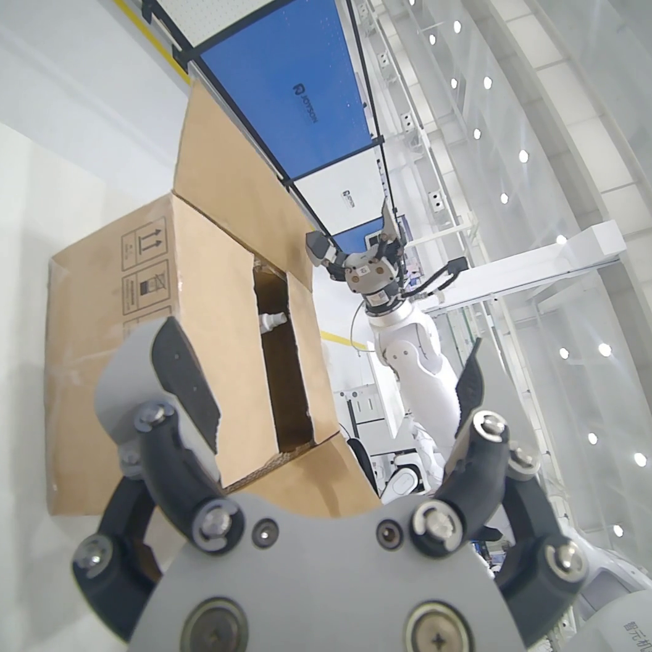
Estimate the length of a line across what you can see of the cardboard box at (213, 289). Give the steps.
Physical size ≈ 33.2 cm
Opposite edges: (48, 311), (311, 277)
Size in pixels = sqrt((311 - 48)^2 + (311 - 277)^2) = 265 px
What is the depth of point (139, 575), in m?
0.064
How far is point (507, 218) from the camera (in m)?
5.487
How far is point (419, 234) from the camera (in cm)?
581.8
